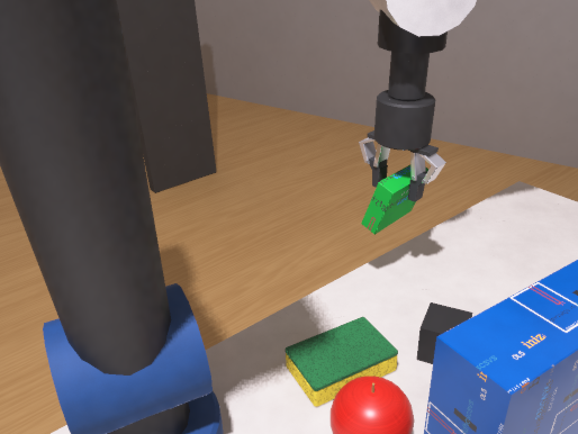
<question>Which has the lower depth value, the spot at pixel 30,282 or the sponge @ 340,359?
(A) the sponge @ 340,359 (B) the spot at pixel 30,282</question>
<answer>(A) the sponge @ 340,359</answer>
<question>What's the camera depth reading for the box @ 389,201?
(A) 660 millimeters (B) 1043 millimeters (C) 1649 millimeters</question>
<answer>(A) 660 millimeters</answer>
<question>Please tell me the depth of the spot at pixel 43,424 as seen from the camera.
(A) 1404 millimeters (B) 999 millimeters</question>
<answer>(A) 1404 millimeters</answer>
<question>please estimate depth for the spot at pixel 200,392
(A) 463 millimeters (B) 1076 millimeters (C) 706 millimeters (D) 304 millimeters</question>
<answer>(A) 463 millimeters</answer>
